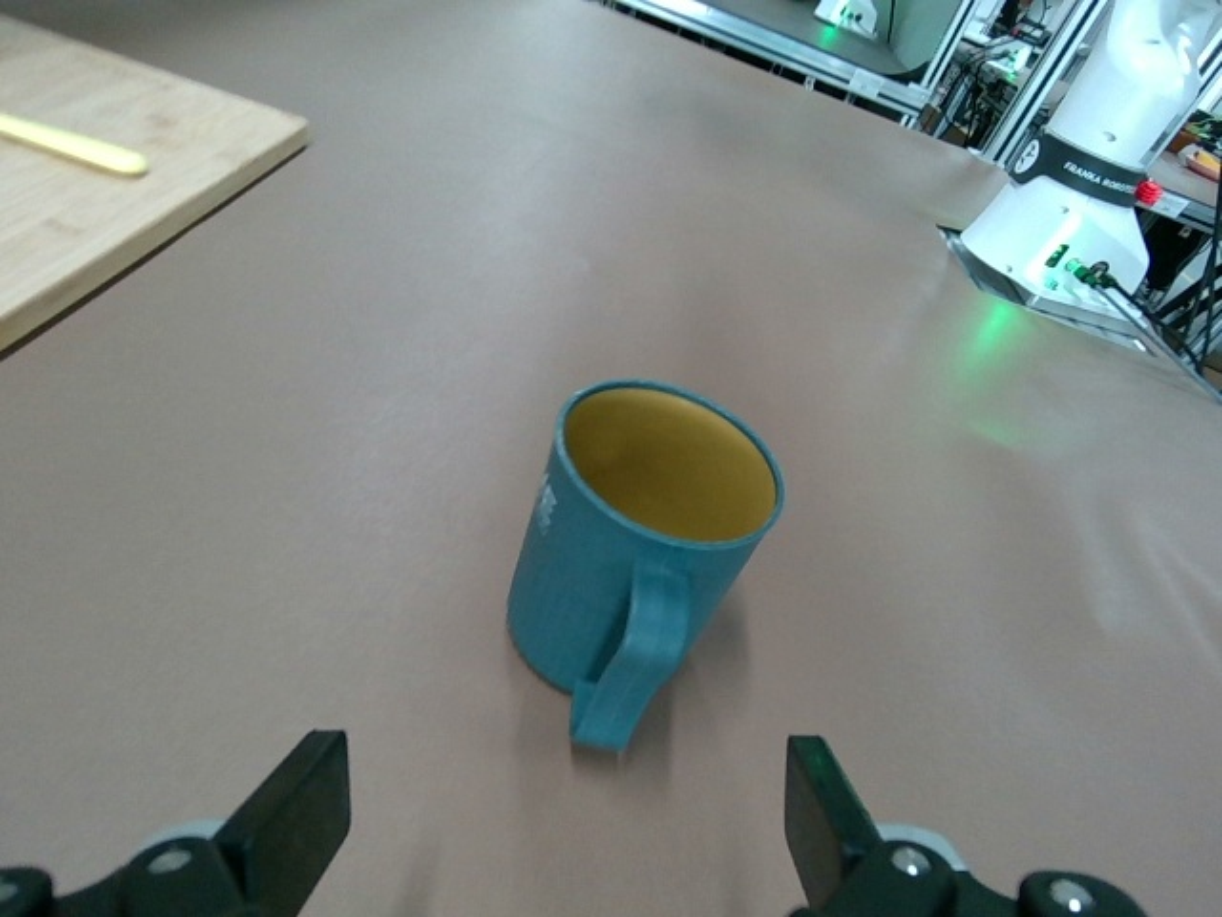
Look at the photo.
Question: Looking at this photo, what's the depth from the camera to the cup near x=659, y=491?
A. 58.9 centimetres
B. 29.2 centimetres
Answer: B.

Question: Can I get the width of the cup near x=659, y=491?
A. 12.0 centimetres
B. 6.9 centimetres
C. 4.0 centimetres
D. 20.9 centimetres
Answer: B.

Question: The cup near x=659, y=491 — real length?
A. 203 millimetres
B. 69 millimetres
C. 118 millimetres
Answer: C.

